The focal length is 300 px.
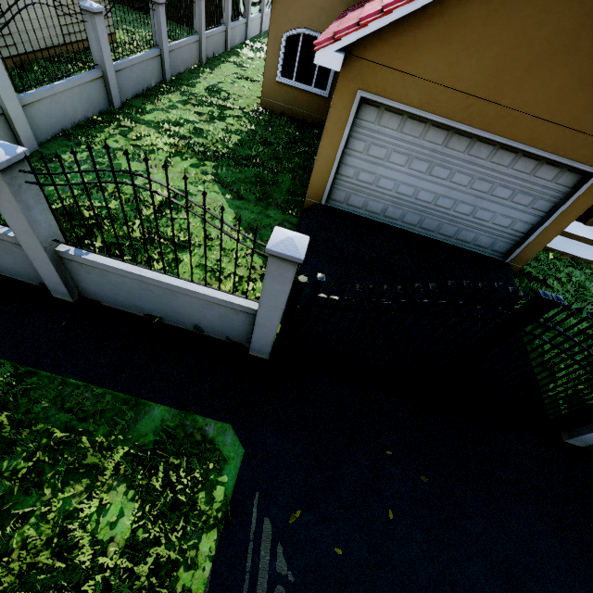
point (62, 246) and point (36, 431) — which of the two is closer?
point (36, 431)

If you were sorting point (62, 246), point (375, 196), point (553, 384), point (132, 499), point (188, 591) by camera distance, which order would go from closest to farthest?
point (188, 591), point (132, 499), point (62, 246), point (553, 384), point (375, 196)

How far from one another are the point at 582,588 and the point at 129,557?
19.3 ft

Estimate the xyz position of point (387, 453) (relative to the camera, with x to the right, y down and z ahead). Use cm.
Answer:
(140, 241, 454)

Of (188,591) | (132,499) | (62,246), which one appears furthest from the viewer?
(62,246)

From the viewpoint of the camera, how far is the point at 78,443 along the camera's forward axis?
150 inches

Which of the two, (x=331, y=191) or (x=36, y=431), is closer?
(x=36, y=431)

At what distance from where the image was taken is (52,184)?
11.2 feet

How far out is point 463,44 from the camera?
4984 millimetres

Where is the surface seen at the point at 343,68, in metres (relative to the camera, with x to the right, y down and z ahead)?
(0.87, -4.26, 5.54)

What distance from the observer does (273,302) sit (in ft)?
13.0

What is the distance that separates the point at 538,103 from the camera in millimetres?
5355

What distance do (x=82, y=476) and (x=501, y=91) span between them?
8793mm

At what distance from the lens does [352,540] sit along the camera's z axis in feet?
12.5

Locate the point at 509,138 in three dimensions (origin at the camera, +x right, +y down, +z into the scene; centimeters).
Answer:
(418, -311, 583)

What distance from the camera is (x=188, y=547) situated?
344 cm

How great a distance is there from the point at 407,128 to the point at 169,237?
5.47 metres

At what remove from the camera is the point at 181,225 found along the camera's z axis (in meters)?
6.59

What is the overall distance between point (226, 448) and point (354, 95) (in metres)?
6.63

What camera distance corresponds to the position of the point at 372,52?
5.29m

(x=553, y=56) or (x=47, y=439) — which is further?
(x=553, y=56)

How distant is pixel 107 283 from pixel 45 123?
5.78m

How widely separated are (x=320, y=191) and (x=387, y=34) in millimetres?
3132
